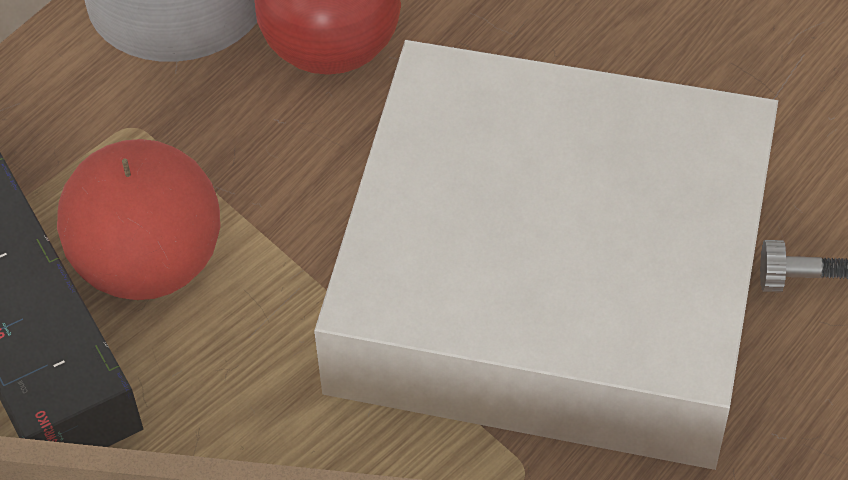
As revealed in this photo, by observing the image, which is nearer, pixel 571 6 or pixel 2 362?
pixel 2 362

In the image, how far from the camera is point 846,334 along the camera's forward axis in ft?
2.80

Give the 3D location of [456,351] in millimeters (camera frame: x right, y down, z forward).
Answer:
(14, 47, 788)

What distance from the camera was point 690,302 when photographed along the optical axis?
2.624ft

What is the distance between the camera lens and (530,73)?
87.5 centimetres

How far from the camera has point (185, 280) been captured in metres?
0.85

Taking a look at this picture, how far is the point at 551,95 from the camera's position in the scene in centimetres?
86.7

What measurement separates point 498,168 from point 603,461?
0.456 ft

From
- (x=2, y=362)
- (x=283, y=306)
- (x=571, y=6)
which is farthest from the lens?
(x=571, y=6)

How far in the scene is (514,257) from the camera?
81.5cm

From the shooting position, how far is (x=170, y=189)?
82.9cm

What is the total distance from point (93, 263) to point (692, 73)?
31.9 centimetres

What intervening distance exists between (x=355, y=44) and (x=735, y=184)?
0.20m

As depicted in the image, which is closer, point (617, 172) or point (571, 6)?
point (617, 172)

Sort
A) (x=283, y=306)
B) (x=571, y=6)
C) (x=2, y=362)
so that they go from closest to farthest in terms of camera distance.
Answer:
(x=2, y=362)
(x=283, y=306)
(x=571, y=6)

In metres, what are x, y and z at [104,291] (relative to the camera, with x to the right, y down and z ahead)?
(-0.145, 0.023, 0.848)

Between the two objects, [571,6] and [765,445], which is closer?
[765,445]

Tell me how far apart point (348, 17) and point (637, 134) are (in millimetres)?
154

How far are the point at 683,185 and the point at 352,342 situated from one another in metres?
0.17

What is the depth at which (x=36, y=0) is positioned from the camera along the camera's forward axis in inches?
55.19

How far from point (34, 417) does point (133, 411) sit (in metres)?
0.04

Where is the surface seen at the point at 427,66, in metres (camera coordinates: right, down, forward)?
(0.002, -0.082, 0.879)

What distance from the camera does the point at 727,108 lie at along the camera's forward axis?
86.0cm
